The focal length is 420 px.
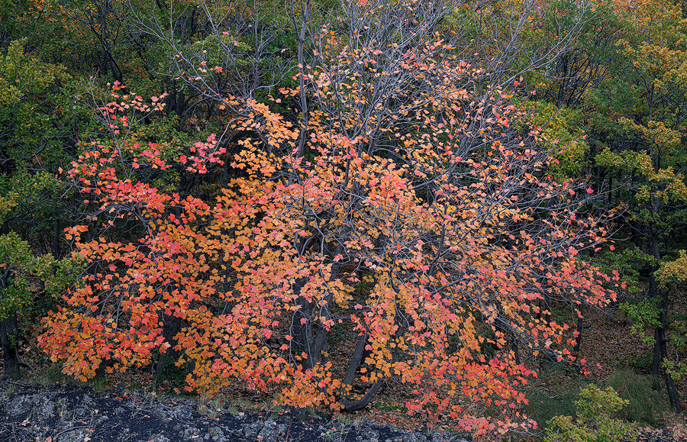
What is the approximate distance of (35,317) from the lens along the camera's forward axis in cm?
1452

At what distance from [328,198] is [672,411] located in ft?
47.1

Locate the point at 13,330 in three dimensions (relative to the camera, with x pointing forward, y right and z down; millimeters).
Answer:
(9781, -7618, 2536)

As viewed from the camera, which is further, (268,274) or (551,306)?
(551,306)

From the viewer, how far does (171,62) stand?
1037 centimetres

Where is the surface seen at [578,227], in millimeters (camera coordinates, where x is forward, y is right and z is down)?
(14453, 8029, 208)

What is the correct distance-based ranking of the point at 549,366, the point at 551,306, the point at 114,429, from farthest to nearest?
the point at 551,306
the point at 549,366
the point at 114,429

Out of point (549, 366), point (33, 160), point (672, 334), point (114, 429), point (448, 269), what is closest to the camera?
point (114, 429)

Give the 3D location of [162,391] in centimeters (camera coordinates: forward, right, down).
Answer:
(973, -415, 393)

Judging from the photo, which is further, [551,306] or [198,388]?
[551,306]

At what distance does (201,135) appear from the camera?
11180mm

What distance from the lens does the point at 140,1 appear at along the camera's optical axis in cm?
1186

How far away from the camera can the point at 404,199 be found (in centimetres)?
744

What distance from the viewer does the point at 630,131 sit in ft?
46.6

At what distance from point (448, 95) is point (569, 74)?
34.5 feet

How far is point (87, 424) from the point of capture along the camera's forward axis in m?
6.48

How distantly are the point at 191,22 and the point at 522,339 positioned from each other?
12977 mm

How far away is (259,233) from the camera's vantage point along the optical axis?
849 cm

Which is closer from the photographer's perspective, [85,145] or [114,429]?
[114,429]

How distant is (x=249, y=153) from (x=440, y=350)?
515 centimetres

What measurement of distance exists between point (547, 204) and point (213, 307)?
1226 centimetres

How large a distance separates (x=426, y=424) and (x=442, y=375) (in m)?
3.10

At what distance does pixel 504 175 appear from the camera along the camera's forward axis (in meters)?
10.1
